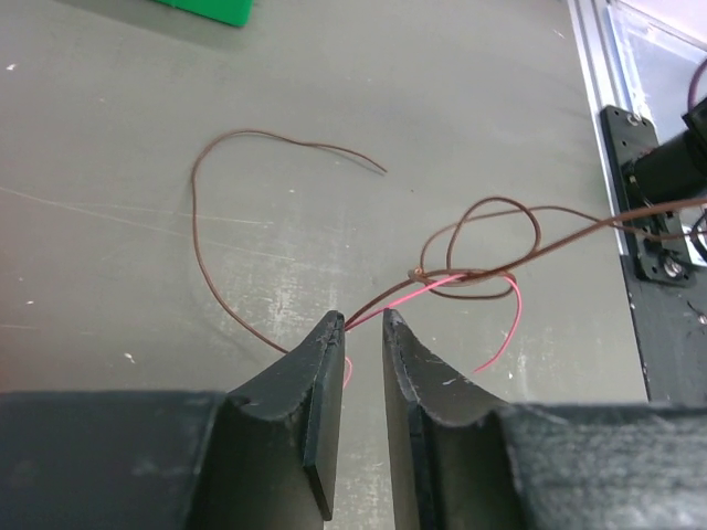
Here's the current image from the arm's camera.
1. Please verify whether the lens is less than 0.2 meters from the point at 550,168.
No
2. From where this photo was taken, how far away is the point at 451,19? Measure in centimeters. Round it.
42 centimeters
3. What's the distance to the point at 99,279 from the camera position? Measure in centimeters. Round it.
23 centimeters
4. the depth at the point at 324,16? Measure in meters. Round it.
0.36 meters
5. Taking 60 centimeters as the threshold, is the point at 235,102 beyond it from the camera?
No
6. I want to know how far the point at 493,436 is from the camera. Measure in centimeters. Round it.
3 centimeters
